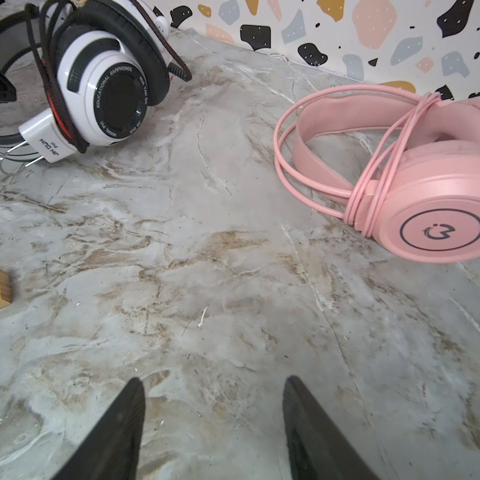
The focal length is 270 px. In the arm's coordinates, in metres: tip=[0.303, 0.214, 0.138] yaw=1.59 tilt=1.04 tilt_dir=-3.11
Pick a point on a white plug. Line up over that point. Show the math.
White plug: at (47, 141)
Spot straight below the gripper: (214, 408)
Gap right in the picture ≈ -0.157 m
Gap up in the picture ≈ 0.204 m
Picture right, in the arm's axes = (cos(yaw), sin(yaw)) = (cos(1.59), sin(1.59)) = (-0.019, 1.000)
Picture up, in the arm's axes = (-sin(yaw), cos(yaw)) = (-1.000, -0.019)
Move = gap right * picture right + gap up * picture up = -0.157 * (-0.019, 1.000) + 0.204 * (-1.000, -0.019) = (-0.201, -0.161) m
New position = tip + move = (0.303, 0.214) + (-0.201, -0.161) = (0.102, 0.053) m
Length of the move = sqrt((-0.201)^2 + (-0.161)^2) = 0.258 m
Lined up before moving (within 0.02 m)? 0.258 >= 0.02, so no
